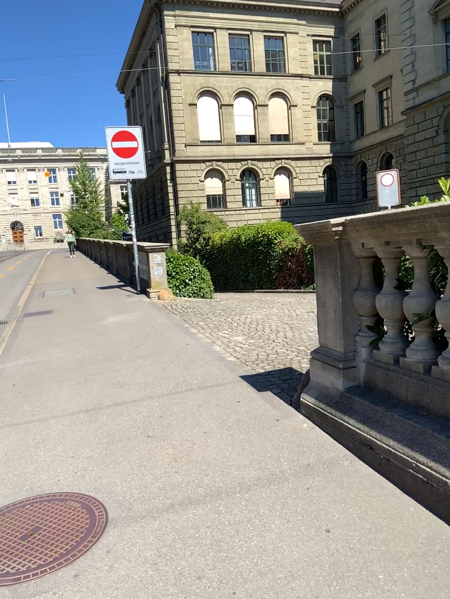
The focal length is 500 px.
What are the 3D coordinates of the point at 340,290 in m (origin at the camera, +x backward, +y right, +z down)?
(-3.23, 0.74, -0.05)

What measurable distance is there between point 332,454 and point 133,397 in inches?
73.6

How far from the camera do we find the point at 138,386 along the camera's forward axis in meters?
4.43

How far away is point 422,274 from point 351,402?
2.95ft

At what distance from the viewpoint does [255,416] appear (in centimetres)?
355

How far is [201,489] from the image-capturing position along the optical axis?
2656 millimetres

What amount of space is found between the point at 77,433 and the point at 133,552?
153cm

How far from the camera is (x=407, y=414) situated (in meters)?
2.66

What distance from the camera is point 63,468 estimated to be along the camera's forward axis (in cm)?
304

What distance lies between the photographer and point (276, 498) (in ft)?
8.30

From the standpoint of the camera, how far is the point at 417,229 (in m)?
2.55

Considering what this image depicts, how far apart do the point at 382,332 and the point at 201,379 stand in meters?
1.84

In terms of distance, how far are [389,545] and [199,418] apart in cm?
175

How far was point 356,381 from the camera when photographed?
316cm

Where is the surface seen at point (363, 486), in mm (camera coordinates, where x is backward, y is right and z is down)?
(-2584, 712, 981)

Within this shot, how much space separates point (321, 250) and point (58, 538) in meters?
2.27

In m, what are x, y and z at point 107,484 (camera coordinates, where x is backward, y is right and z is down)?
(-2.80, -0.66, 1.05)

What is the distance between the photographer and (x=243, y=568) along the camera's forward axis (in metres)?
2.06
